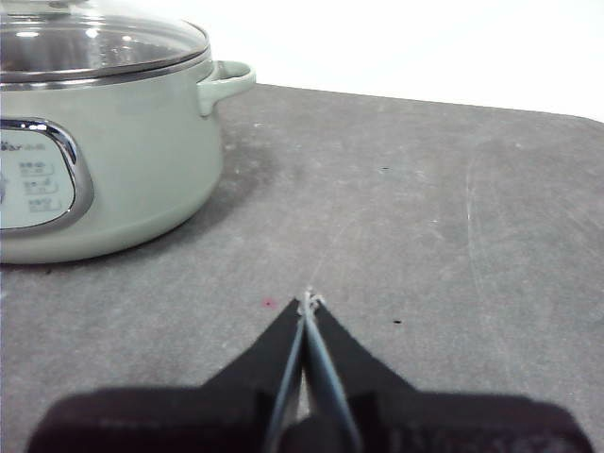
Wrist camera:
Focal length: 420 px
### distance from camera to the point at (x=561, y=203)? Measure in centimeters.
The camera is separated from the point at (x=561, y=203) by 45 cm.

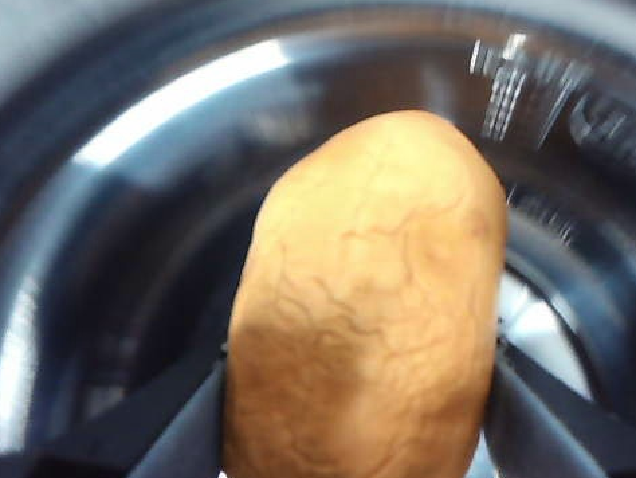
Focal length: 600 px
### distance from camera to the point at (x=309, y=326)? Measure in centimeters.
The camera is separated from the point at (x=309, y=326) by 10 cm.

